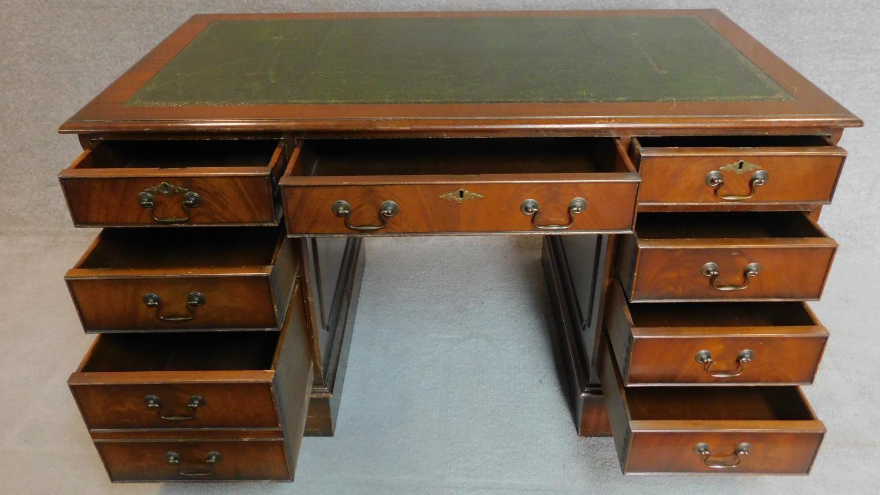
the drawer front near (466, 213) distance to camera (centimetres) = 139.0
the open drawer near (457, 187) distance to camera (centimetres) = 136.5
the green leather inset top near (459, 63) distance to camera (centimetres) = 162.3
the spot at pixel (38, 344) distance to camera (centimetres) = 198.1
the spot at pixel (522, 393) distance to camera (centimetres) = 183.8
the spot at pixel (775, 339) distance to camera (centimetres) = 144.1
